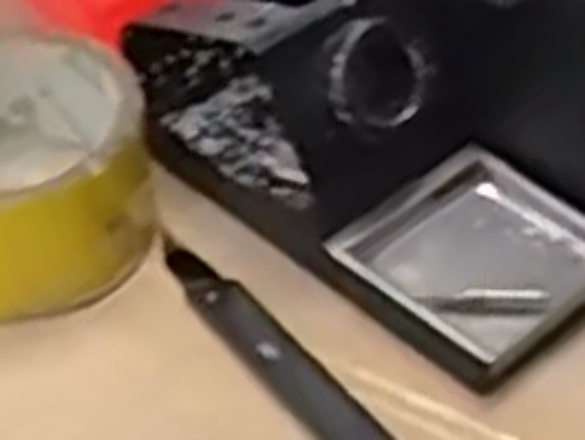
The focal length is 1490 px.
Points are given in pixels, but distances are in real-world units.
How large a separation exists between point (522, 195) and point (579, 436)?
0.289 ft

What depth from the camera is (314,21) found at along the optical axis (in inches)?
17.47

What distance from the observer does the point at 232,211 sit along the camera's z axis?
0.484 m

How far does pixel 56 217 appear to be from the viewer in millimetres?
447

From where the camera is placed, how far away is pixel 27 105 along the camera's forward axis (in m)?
0.506

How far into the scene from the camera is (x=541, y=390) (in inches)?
17.10

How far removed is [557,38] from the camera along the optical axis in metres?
0.449

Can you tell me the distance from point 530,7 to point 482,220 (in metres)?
0.071

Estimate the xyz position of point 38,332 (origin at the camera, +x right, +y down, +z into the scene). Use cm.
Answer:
(-7.5, 3.3, 45.6)

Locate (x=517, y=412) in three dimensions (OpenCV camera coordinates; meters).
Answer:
(0.065, 0.056, 0.430)

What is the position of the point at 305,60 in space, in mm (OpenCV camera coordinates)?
(4, -47, 439)

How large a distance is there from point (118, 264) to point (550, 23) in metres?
0.151

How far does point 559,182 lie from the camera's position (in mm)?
469

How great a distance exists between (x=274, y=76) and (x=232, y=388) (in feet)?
0.299

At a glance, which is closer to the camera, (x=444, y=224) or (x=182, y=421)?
(x=182, y=421)

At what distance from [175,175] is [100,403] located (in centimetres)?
9.1

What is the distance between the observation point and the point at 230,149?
513 mm

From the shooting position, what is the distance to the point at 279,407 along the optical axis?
1.409 ft

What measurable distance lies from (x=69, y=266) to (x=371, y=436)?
4.26 inches
